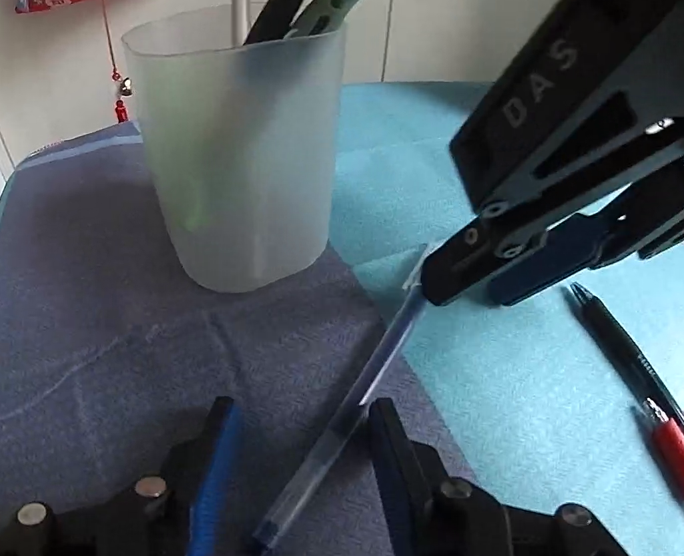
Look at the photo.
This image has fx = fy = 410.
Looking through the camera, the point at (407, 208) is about 0.199 metres away.
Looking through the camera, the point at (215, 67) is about 0.090 metres away.
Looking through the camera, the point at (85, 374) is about 0.122 metres away.
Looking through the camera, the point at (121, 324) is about 0.138 metres away.
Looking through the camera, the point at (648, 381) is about 0.136 metres away.
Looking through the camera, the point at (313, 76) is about 0.106 metres away.
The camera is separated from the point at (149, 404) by 0.119 metres.
